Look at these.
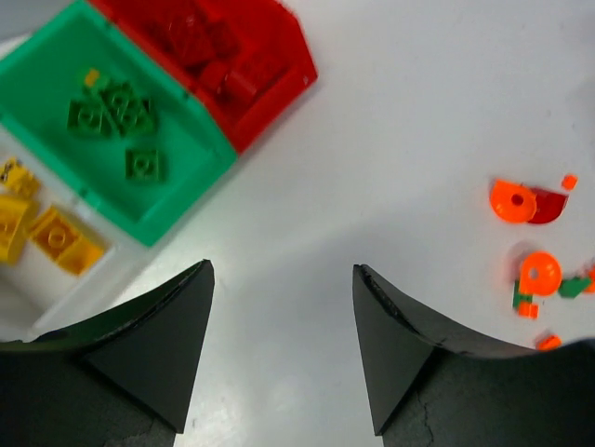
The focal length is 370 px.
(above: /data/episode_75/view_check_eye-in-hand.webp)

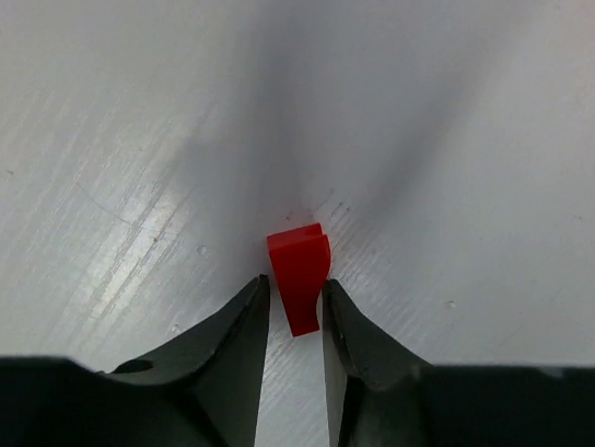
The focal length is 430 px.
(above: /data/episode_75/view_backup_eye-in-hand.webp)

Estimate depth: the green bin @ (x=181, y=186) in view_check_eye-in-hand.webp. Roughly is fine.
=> The green bin @ (x=181, y=186) in view_check_eye-in-hand.webp sits about 33 cm away.
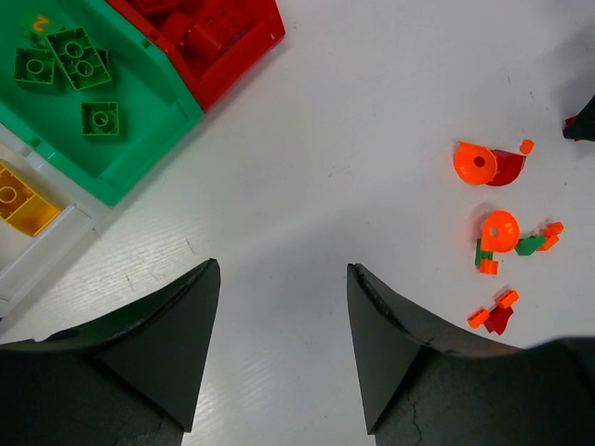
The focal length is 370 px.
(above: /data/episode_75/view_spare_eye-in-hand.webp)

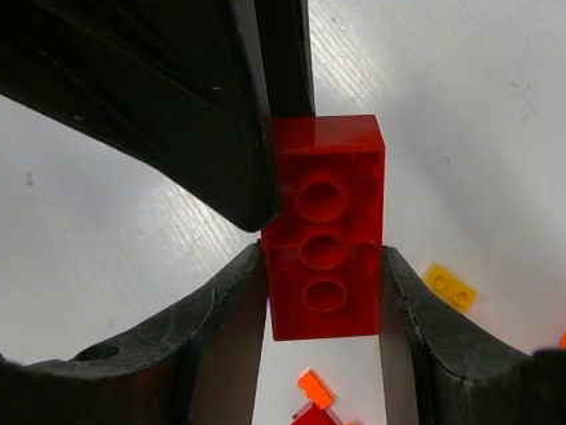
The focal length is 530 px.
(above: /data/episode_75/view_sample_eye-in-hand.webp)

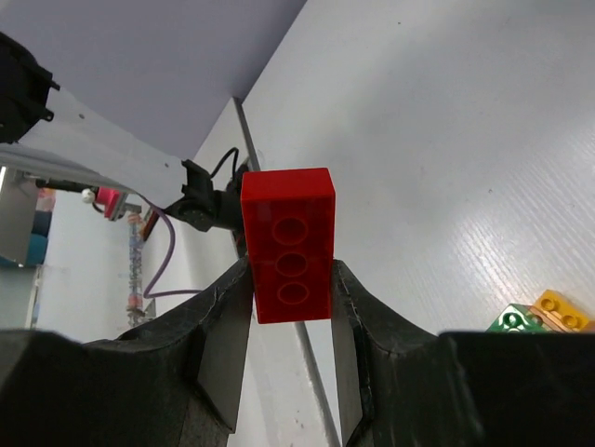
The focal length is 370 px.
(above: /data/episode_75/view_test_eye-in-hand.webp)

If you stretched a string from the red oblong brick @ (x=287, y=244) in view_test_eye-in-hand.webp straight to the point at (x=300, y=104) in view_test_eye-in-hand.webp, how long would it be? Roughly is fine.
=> They're about 50 cm apart.
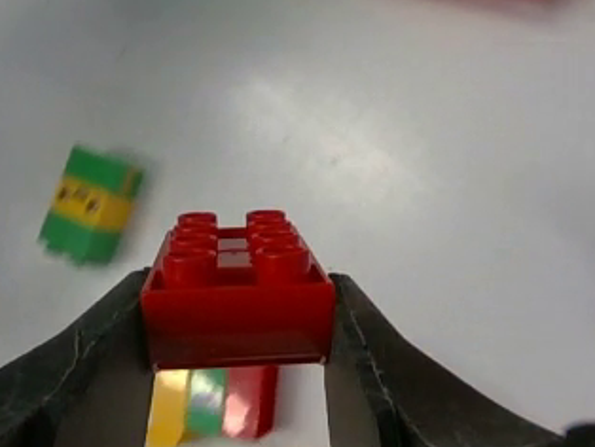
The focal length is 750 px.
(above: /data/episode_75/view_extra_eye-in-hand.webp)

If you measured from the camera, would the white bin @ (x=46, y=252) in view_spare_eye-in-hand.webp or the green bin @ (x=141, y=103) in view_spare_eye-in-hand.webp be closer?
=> It's the white bin.
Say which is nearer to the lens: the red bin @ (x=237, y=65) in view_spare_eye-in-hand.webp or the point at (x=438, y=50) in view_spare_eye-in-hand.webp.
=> The red bin @ (x=237, y=65) in view_spare_eye-in-hand.webp is nearer the lens.
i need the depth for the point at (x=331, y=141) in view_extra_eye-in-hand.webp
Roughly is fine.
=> Around 41 cm.
